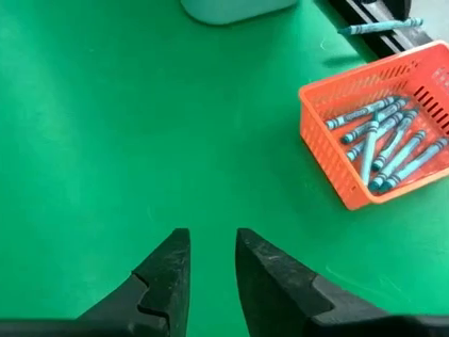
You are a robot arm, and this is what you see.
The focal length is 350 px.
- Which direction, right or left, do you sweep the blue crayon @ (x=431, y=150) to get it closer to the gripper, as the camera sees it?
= left
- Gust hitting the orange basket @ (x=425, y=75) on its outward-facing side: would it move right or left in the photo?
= left
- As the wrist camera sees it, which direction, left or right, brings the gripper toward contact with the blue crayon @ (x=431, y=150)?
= right
